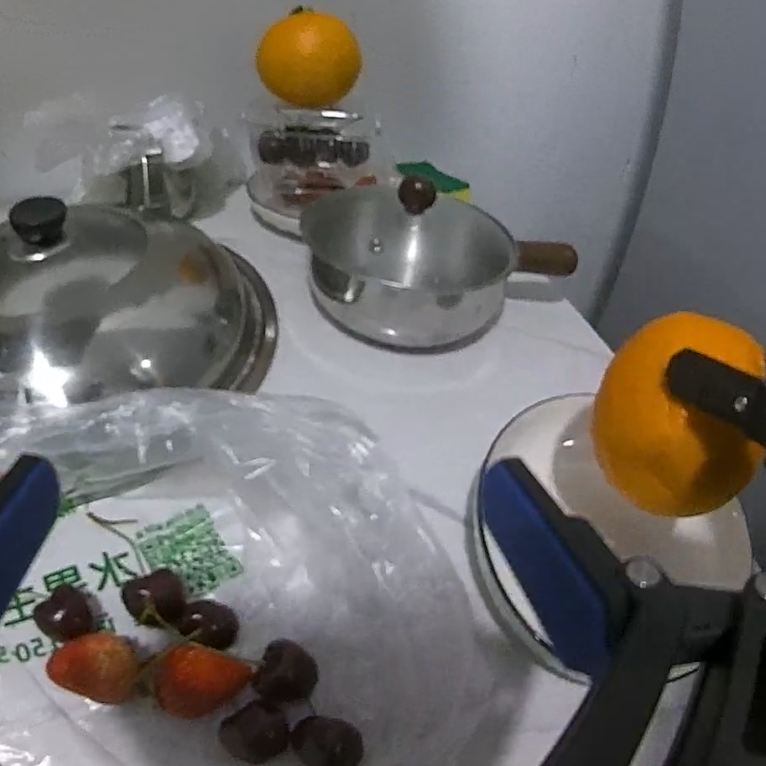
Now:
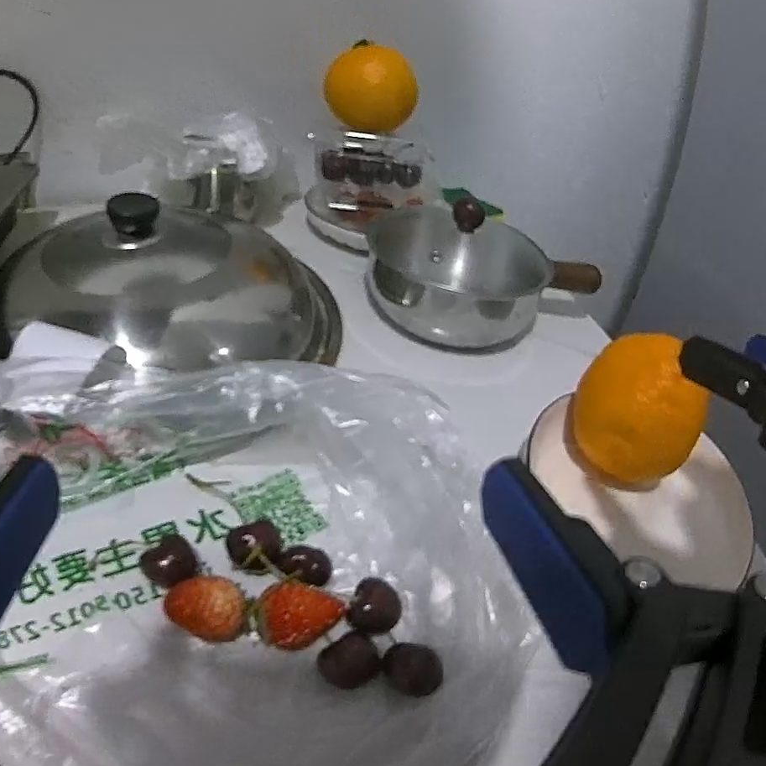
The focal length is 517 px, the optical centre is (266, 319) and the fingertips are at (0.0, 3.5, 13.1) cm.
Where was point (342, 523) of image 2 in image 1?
[258, 569]
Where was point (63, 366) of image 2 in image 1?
out of view
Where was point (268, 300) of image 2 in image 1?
[194, 303]
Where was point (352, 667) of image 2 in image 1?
[258, 739]
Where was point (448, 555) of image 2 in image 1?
[374, 608]
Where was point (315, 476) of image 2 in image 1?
[230, 513]
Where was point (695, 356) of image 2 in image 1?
[684, 371]
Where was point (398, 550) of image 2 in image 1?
[319, 601]
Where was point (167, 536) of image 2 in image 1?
[63, 585]
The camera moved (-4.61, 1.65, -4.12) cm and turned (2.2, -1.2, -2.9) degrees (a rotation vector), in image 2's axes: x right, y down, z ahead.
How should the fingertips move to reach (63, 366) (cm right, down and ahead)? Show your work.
In image 1: out of view, so can't triangulate
Depth: about 26.1 cm
Right of the camera: about -10.9 cm
Down from the camera: about 2.5 cm
Offset = (right, down, depth) - fingertips = (-10.9, 2.5, 26.1) - (0.0, 3.5, 13.1) = (-10.9, -1.0, 13.0) cm
Between the fingers? no
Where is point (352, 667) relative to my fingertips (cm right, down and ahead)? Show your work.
In image 1: (258, 739)
Lens distortion: too large to triangulate
Depth: about 17.9 cm
Right of the camera: about 3.6 cm
Down from the camera: about 14.6 cm
Offset = (right, down, depth) - fingertips = (3.6, 14.6, 17.9) - (0.0, 3.5, 13.1) = (3.6, 11.1, 4.8) cm
Between the fingers? no
